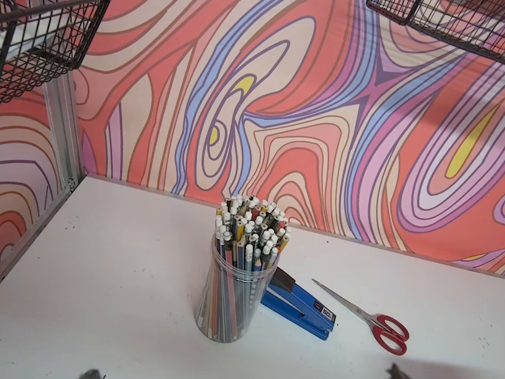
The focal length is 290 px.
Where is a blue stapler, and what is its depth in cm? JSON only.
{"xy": [285, 298], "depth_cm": 44.1}
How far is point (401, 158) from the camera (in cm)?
56.3
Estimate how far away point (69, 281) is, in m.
0.41
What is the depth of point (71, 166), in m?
0.56
